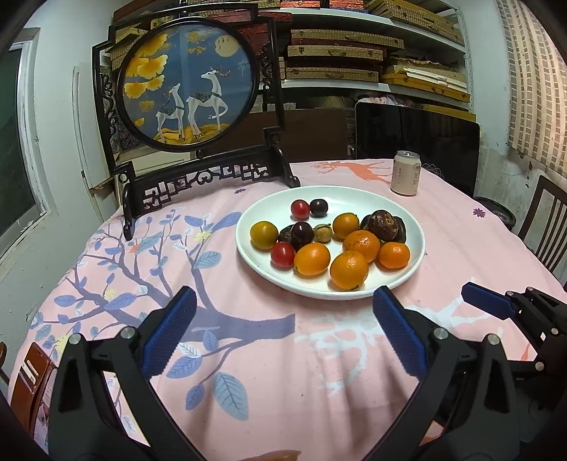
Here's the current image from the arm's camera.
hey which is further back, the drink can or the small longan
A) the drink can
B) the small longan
A
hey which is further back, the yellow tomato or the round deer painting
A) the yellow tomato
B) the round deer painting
B
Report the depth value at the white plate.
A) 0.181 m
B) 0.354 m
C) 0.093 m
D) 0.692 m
B
